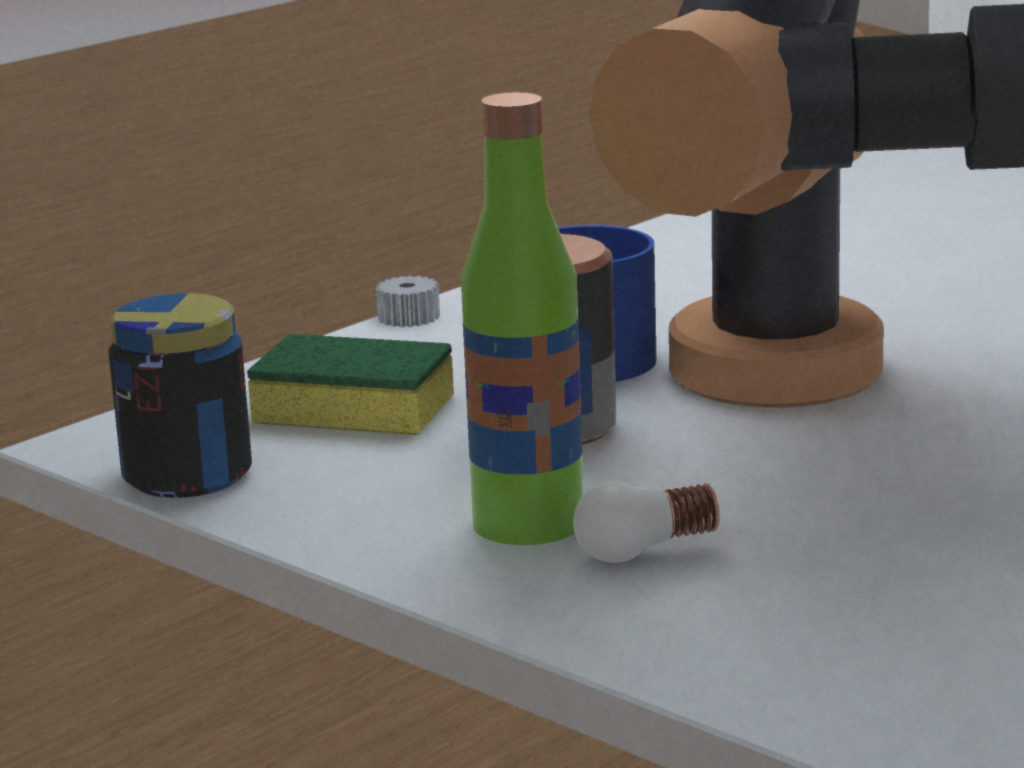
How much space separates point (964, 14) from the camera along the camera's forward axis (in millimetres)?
1988

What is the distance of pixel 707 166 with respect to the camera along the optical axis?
3.920 feet

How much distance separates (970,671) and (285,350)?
0.521 m

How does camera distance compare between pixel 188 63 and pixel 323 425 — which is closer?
pixel 323 425

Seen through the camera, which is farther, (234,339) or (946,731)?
(234,339)

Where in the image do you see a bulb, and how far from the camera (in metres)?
[640, 518], 1.151 metres

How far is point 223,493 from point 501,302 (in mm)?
226

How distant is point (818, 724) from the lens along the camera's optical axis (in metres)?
1.003

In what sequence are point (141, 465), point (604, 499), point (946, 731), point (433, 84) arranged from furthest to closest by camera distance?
point (433, 84) → point (141, 465) → point (604, 499) → point (946, 731)

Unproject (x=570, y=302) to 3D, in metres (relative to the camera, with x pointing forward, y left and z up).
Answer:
(1.166, -0.030, 0.042)

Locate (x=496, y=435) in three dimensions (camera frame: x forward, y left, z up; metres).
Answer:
(1.178, 0.008, -0.027)

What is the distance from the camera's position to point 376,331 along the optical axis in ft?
5.038

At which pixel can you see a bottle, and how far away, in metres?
(520, 342), 1.157 metres

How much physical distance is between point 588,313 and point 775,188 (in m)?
0.135

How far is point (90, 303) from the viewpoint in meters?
4.279

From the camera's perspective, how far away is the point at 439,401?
1.382 m

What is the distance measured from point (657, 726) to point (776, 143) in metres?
0.336

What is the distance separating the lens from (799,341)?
137.6 centimetres

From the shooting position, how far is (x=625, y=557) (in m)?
1.157
